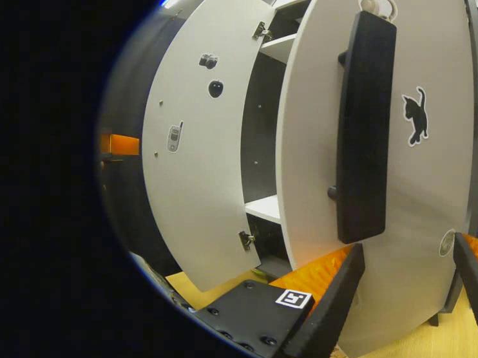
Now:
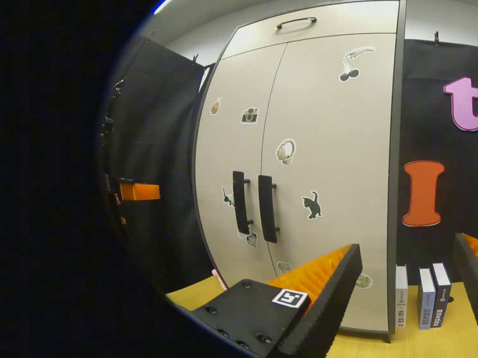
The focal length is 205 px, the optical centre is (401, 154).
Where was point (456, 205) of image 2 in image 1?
out of view
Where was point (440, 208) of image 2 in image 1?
out of view
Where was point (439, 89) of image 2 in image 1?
out of view
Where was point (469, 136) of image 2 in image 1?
out of view
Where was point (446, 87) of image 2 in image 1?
out of view
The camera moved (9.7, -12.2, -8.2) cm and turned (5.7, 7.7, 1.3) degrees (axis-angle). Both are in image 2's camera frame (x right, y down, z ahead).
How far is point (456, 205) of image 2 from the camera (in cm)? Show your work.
Match in image 1: out of view, so can't triangulate
Depth ~ 85.0 cm
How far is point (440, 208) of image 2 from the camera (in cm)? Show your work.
Match in image 1: out of view, so can't triangulate
Depth ~ 84.6 cm
